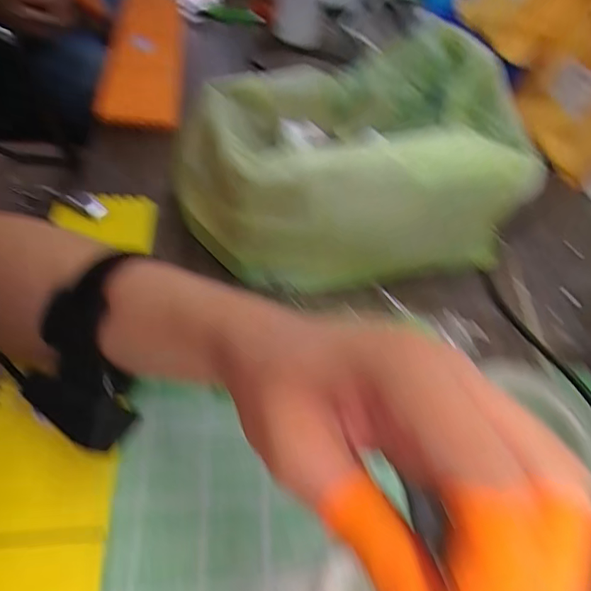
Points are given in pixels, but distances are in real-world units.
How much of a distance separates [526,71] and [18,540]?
2.331 ft

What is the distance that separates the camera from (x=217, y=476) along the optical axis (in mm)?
298

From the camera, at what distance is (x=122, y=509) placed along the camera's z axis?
0.279 meters

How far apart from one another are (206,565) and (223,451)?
0.067m

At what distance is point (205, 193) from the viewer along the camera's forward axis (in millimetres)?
368

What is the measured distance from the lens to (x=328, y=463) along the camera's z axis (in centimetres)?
14.9

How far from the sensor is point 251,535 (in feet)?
0.919

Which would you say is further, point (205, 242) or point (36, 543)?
point (205, 242)

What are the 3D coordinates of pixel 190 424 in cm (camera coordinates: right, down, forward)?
(-7.2, 8.8, 31.2)

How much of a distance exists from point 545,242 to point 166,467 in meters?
0.508

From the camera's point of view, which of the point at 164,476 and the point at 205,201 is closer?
the point at 164,476

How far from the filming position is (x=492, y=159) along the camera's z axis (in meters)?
0.390

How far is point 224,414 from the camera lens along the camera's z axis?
31.6 cm

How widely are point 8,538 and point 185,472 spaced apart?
0.327 ft

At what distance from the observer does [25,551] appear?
24.8cm

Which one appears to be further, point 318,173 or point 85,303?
point 318,173

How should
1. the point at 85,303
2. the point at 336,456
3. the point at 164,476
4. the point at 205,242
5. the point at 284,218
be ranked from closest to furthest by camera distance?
the point at 336,456 < the point at 85,303 < the point at 164,476 < the point at 284,218 < the point at 205,242

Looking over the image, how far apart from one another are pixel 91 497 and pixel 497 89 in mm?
471

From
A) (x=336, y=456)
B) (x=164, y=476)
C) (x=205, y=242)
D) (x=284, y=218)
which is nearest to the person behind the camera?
(x=336, y=456)

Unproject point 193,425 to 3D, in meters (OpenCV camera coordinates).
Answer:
(-0.070, 0.089, 0.311)

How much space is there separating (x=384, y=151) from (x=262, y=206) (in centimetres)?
10.0

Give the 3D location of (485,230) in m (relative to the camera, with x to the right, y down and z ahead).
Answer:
(0.174, -0.059, 0.416)

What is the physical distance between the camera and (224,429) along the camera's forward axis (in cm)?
31.2
